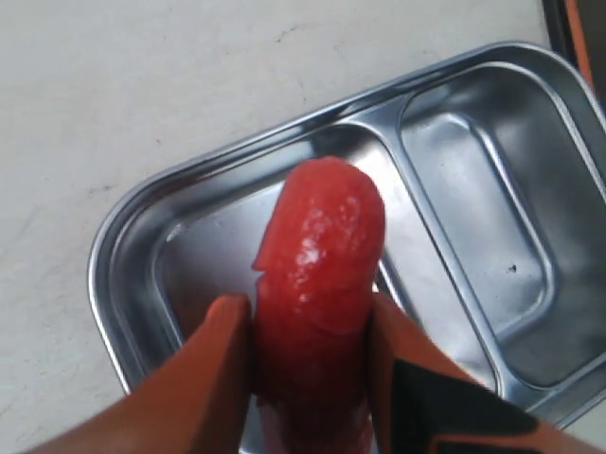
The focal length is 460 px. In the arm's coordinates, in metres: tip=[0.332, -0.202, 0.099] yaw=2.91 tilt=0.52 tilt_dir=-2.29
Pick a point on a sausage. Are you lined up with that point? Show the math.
Sausage: pixel (321, 227)
Where the gripper would land: (248, 293)
Offset right in the image ≈ -0.006 m (as if seen from straight overhead; perspective puts the point's pixel right of the landing spot)
Offset up in the image ≈ 0.024 m
Image right, in the arm's axes = (cos(yaw), sin(yaw)) = (cos(2.91), sin(2.91)) = (-0.973, 0.230)
Image up, in the arm's axes = (-sin(yaw), cos(yaw)) = (-0.230, -0.973)
Move = offset right × image right + offset up × image up = -0.006 × (-0.973, 0.230) + 0.024 × (-0.230, -0.973) = (0.000, -0.025) m
New position = tip + move = (0.332, -0.202) + (0.000, -0.025) = (0.332, -0.227) m
Distance to move = √(0.000² + (-0.025)²) = 0.025 m
Lined up (within 0.02 m)? 0.025 ≥ 0.02, so no
